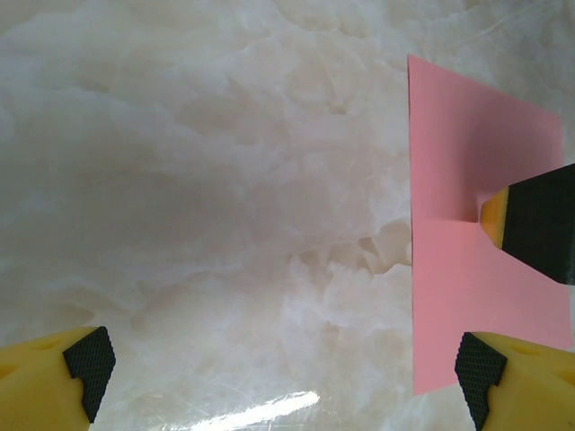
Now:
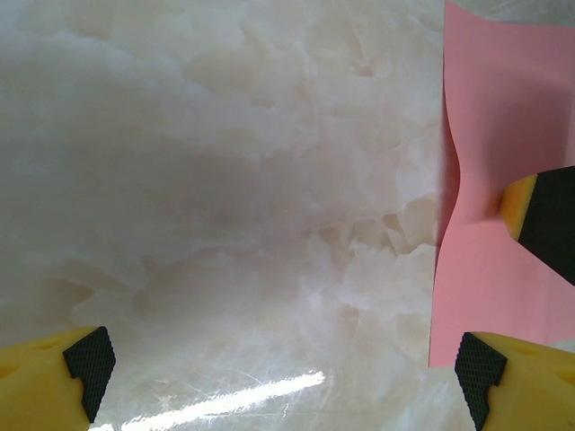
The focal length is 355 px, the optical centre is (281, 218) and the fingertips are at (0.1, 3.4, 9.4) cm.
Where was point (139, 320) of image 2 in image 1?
[136, 339]
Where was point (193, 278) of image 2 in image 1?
[185, 301]
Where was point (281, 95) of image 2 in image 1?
[263, 134]
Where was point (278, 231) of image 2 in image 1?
[261, 255]
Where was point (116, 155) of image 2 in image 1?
[116, 192]
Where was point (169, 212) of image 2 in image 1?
[163, 241]
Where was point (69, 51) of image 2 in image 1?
[76, 103]
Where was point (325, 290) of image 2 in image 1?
[306, 309]
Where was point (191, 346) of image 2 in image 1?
[183, 362]
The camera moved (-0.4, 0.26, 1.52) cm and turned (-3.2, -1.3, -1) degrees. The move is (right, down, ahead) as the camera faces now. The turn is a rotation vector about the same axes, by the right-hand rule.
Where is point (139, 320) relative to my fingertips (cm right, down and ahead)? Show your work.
In image 1: (136, 339)
Lens distortion: small
Corrected for the turn = (136, 339) rotated by (3.2, 1.3, 1) degrees = (146, 314)
Disparity in x = 146 - 139 = 7 px, too small to triangulate
Depth by eye: about 11.4 cm
Right of the camera = (x - centre x) * depth / focal length = (139 - 281) * 11.4 / 355 = -4.6 cm
Down from the camera = (y - centre y) * depth / focal length = (320 - 218) * 11.4 / 355 = 3.3 cm
Offset = (right, down, depth) - fingertips = (-4.6, 3.3, 11.4) - (0.1, 3.4, 9.4) = (-4.7, -0.1, 2.0) cm
Between the fingers? no
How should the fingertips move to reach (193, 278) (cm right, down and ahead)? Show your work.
In image 1: (185, 301)
Lens distortion: small
Corrected for the turn = (185, 301) rotated by (3.2, 1.3, 1) degrees = (193, 278)
Disparity in x = 193 - 193 = 0 px, too small to triangulate
Depth by eye: about 12.2 cm
Right of the camera = (x - centre x) * depth / focal length = (193 - 281) * 12.2 / 355 = -3.0 cm
Down from the camera = (y - centre y) * depth / focal length = (278 - 218) * 12.2 / 355 = 2.1 cm
Offset = (right, down, depth) - fingertips = (-3.0, 2.1, 12.2) - (0.1, 3.4, 9.4) = (-3.1, -1.3, 2.8) cm
Between the fingers? no
